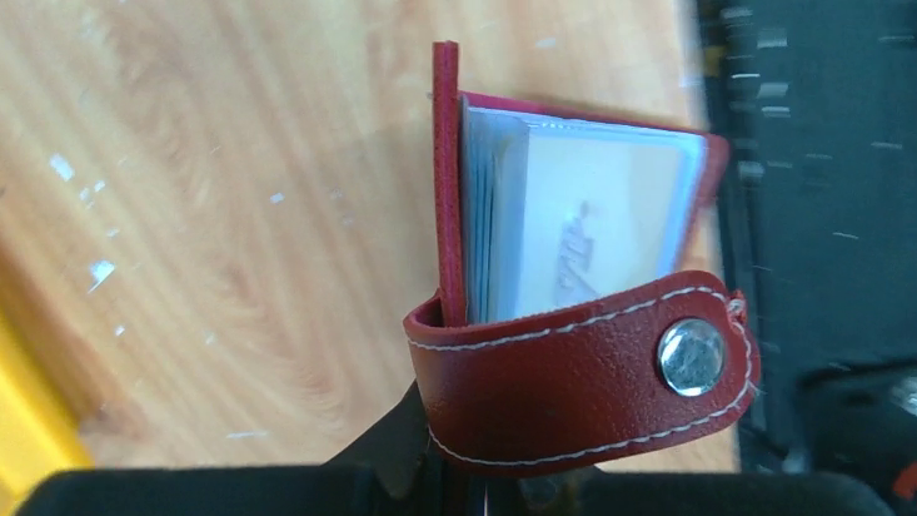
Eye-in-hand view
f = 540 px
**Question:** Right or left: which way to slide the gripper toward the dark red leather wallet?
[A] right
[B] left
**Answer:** A

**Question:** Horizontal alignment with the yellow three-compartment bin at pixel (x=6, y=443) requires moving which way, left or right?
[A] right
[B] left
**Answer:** B

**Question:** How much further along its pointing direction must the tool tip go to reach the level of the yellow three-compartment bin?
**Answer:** 0.8 cm

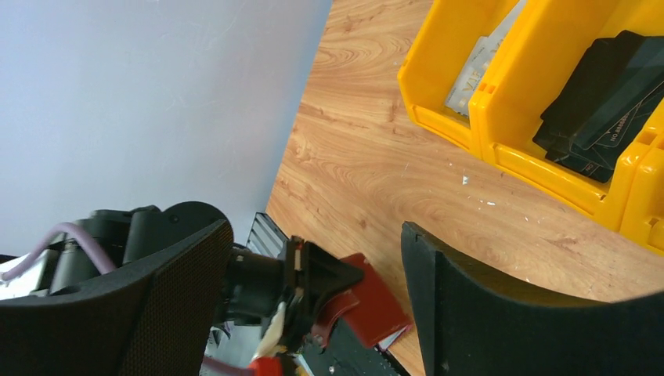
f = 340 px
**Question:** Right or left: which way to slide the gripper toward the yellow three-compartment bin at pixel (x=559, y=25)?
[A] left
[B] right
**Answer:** B

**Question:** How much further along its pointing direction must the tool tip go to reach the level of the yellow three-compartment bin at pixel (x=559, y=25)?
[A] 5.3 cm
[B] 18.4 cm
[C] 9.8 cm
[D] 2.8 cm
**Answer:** B

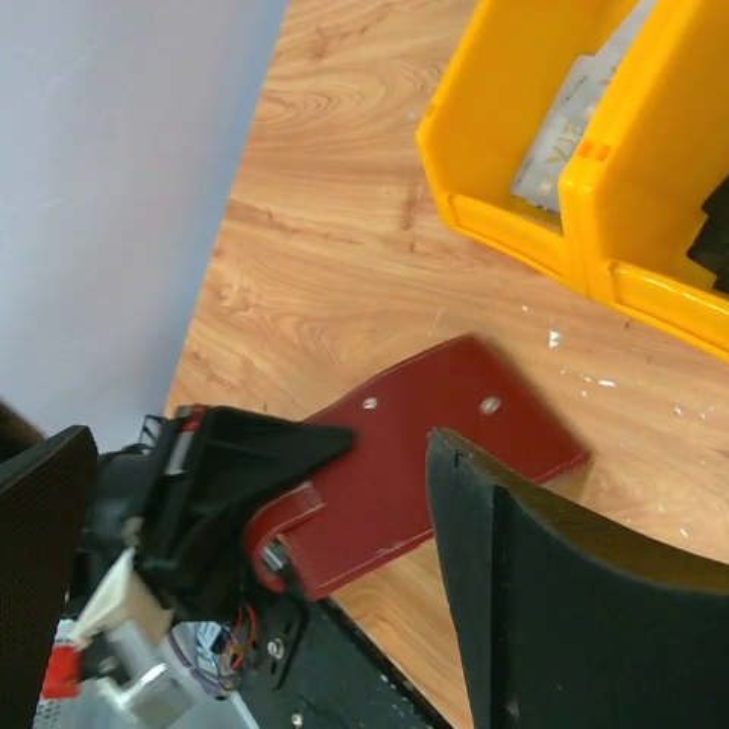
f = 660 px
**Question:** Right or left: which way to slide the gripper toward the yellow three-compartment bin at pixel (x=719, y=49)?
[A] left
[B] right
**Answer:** B

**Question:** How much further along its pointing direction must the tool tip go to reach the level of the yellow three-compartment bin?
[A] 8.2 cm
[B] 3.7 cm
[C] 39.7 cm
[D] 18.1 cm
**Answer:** D

